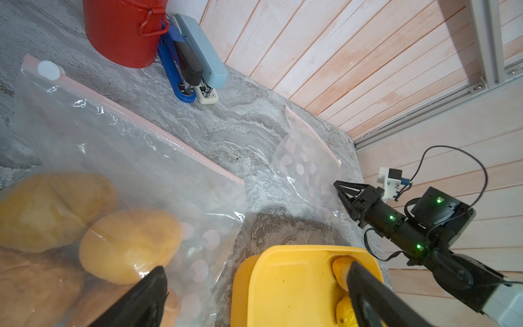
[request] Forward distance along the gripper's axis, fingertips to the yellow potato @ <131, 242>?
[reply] 4.6 cm
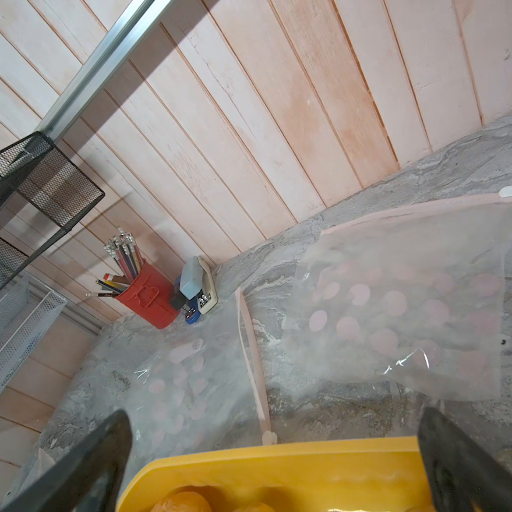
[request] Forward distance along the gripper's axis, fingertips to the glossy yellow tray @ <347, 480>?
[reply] 7.3 cm
